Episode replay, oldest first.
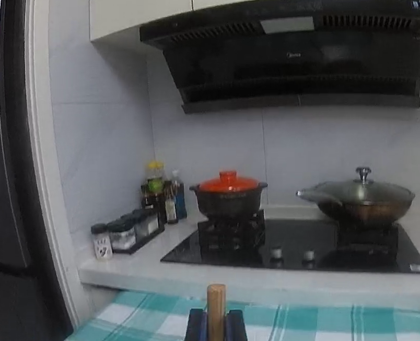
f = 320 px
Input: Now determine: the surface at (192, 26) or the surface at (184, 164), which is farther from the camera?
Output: surface at (184, 164)
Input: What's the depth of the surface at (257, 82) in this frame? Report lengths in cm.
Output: 106.4
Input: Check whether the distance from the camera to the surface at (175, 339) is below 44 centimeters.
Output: No
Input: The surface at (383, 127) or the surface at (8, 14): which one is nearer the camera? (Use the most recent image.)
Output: surface at (8, 14)
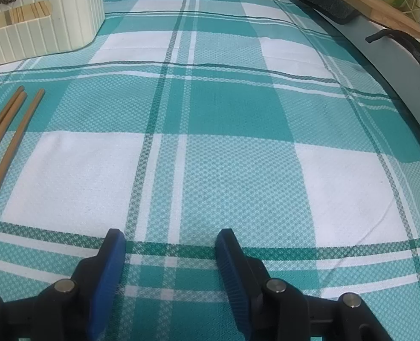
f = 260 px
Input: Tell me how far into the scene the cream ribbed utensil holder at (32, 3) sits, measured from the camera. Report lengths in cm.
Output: 17.8
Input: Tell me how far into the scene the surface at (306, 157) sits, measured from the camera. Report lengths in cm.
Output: 16.6
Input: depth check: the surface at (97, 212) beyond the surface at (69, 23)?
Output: No
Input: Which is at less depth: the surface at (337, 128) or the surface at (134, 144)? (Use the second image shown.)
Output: surface at (134, 144)
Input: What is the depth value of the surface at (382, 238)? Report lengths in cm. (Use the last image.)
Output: 13.2
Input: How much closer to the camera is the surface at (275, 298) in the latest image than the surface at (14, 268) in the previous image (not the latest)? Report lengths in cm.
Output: 86.5
